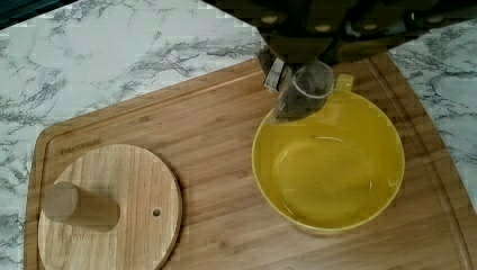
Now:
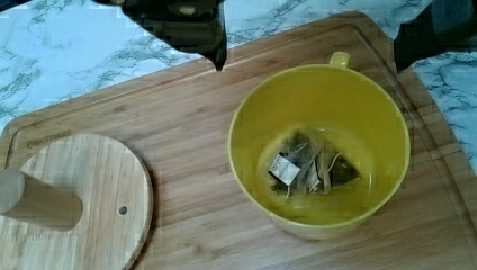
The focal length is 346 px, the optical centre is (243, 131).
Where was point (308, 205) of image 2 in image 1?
[318, 207]
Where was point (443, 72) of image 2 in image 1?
[435, 83]
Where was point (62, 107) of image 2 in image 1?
[91, 117]
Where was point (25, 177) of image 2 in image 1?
[77, 189]
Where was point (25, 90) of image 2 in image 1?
[52, 99]
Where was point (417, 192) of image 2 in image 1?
[411, 194]
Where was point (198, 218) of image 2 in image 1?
[221, 218]
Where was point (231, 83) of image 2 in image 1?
[244, 95]
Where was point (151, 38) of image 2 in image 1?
[168, 50]
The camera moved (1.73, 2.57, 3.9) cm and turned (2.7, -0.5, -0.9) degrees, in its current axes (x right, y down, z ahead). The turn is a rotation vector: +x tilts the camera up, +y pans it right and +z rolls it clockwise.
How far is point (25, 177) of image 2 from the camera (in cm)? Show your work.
In image 1: (77, 189)
Lens distortion: small
Without the rotation = (77, 189) rotated by (-2.7, 0.5, 0.9) degrees = (78, 203)
Disparity in x = 78 - 25 = 53 px
Pixels from centre = 78 - 243 = -165 px
Depth = (focal length * move right - pixels from centre * move ahead) / disparity = (346 * 1.73 - (-165) * 3.9) / 53 = (598.58 - (-643.5)) / 53 = 1242.08 / 53 = 23.4 cm
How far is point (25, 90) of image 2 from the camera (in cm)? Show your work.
In image 1: (52, 99)
Lens distortion: small
Without the rotation = (52, 99) rotated by (-2.7, 0.5, 0.9) degrees = (57, 113)
Disparity in x = 57 - 25 = 32 px
Pixels from centre = 57 - 243 = -186 px
Depth = (focal length * move right - pixels from centre * move ahead) / disparity = (346 * 1.73 - (-186) * 3.9) / 32 = (598.58 - (-725.4)) / 32 = 1323.98 / 32 = 41.4 cm
